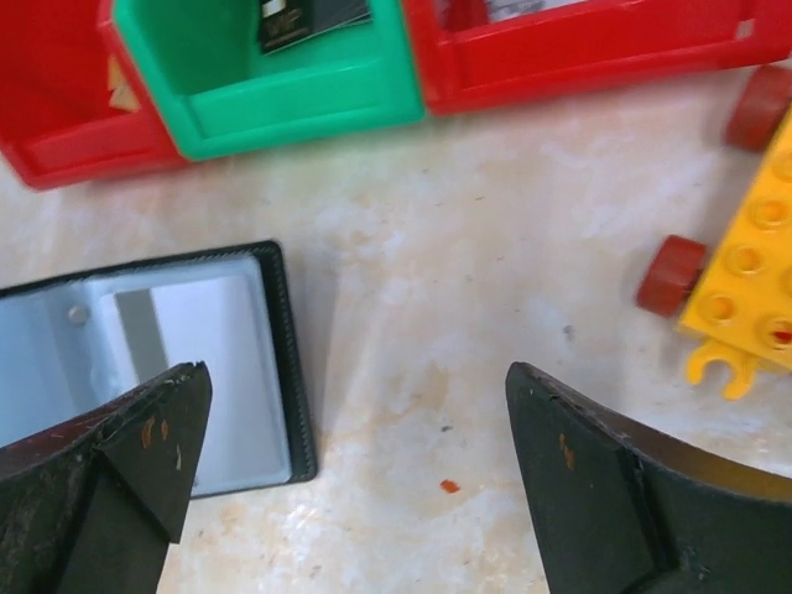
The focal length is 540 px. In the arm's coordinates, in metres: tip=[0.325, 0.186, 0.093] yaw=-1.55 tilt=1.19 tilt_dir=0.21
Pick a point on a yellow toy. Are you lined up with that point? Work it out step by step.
Yellow toy: at (770, 318)
Spot straight below the gripper: (437, 399)
Error right in the image ≈ 0.109 m
Error up in the image ≈ 0.016 m
Image right, in the arm's axes = (cos(yaw), sin(yaw)) = (cos(-1.55), sin(-1.55)) = (0.021, -1.000)
Image up, in the arm's axes = (-sin(yaw), cos(yaw)) = (1.000, 0.021)
Move = error right · image right + error up · image up = 0.109 · (0.021, -1.000) + 0.016 · (1.000, 0.021) = (0.018, -0.109) m
New position = tip + move = (0.325, 0.186) + (0.018, -0.109) = (0.343, 0.077) m
Length of the move = √(0.018² + (-0.109)²) = 0.110 m
Lined up (within 0.02 m)? 0.110 ≥ 0.02, so no
